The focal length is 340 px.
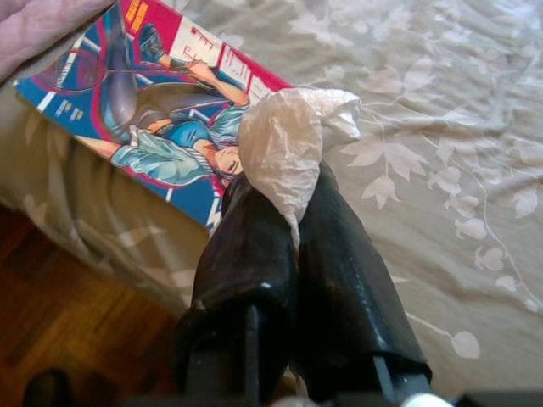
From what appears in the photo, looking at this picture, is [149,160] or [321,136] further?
[149,160]

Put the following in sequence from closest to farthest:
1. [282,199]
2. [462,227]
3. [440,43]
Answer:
[282,199] → [462,227] → [440,43]

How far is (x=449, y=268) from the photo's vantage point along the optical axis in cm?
28.9

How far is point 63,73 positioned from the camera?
10.66 inches

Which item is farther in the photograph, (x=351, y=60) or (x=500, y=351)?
(x=351, y=60)

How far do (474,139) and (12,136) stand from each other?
0.414 meters

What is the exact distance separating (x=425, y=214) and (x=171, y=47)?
0.875 ft

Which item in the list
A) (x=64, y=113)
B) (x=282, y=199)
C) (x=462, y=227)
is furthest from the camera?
(x=462, y=227)

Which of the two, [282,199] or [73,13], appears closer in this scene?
[282,199]

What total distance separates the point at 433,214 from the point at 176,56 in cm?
26.6

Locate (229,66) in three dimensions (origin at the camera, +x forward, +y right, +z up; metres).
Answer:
(0.297, -0.034, 0.116)

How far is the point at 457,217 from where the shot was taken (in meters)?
0.303

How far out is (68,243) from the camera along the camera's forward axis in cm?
30.7

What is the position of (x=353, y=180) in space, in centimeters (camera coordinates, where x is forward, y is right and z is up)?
(30.0, 7.5, 1.7)

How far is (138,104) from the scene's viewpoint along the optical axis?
274 millimetres

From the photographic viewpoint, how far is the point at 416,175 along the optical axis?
309mm

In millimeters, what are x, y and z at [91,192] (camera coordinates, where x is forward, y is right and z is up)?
(277, -145, 6)

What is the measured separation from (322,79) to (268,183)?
0.942 feet

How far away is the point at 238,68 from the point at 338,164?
123 mm

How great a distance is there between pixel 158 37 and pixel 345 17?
0.187 meters

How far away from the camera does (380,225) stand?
293mm

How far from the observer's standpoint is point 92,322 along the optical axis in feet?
2.334

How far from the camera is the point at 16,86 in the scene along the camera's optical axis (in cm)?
25.1
